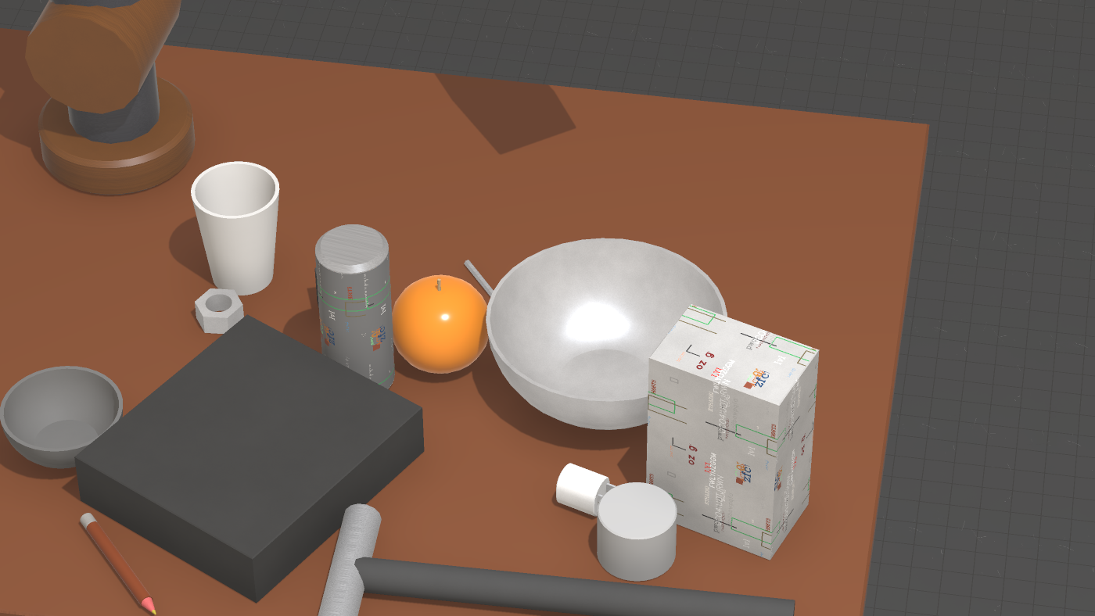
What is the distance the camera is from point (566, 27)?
155.65 inches

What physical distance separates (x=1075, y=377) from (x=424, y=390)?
1.23 metres

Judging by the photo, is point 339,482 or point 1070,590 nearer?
point 339,482

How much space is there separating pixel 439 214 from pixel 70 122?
1.008 feet

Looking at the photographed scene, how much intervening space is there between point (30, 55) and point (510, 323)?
43.7 centimetres

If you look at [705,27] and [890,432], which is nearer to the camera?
[890,432]

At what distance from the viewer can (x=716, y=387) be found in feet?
7.35

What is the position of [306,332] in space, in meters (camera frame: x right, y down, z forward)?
(-0.183, 0.019, 2.502)

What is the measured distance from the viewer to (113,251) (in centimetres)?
257.2

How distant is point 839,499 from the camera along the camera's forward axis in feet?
7.77

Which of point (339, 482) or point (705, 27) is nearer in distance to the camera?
point (339, 482)

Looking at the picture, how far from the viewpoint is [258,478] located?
2323 millimetres

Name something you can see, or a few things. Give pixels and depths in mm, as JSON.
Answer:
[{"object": "can", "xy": [356, 301], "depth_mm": 2375}, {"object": "box", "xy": [250, 456], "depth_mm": 2338}]

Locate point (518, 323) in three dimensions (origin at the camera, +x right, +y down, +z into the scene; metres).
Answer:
(-0.021, 0.011, 2.462)

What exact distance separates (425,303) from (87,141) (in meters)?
0.36

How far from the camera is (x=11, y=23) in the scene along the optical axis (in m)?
3.96

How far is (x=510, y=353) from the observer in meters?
2.44

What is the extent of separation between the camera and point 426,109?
270.0 cm
